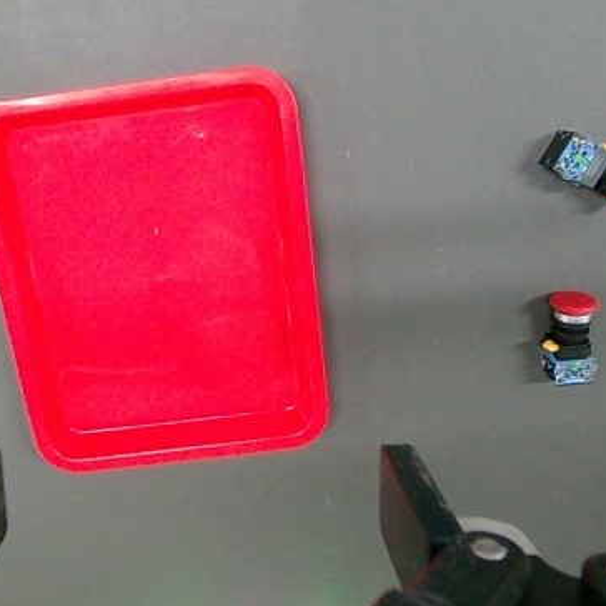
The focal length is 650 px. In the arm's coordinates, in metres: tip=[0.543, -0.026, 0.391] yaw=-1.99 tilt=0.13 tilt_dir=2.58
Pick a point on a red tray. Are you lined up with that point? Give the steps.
Red tray: at (147, 263)
Where the gripper would land: (230, 216)
Gap right in the image ≈ -0.073 m
Gap up in the image ≈ -0.041 m
Image right, in the arm's axes = (cos(yaw), sin(yaw)) = (cos(-1.99), sin(-1.99)) = (-0.407, -0.913)
Image up, in the arm's axes = (-sin(yaw), cos(yaw)) = (0.913, -0.407)
Move = gap right × image right + gap up × image up = -0.073 × (-0.407, -0.913) + (-0.041) × (0.913, -0.407) = (-0.008, 0.083) m
Goal = tip + move = (0.543, -0.026) + (-0.008, 0.083) = (0.535, 0.057) m
Length of the move = √((-0.008)² + 0.083²) = 0.083 m
Lined up (within 0.02 m)? 0.083 ≥ 0.02, so no
